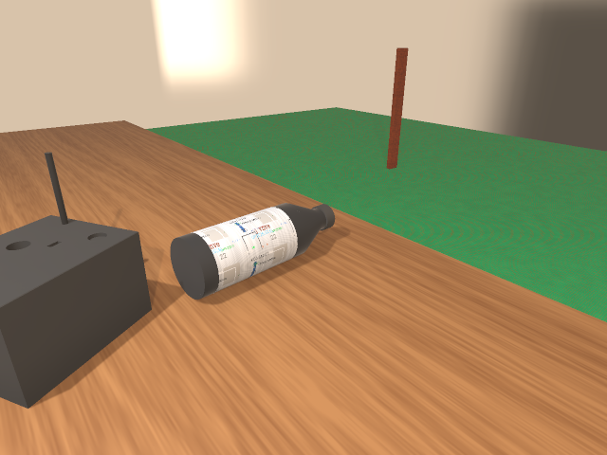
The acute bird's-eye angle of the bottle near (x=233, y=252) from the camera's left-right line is 44°.
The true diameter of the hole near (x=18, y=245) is 0.017 metres.
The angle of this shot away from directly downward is 66°.
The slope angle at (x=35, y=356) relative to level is 90°.
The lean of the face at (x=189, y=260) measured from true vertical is 0°.
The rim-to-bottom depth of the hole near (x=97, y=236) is 0.003 metres.
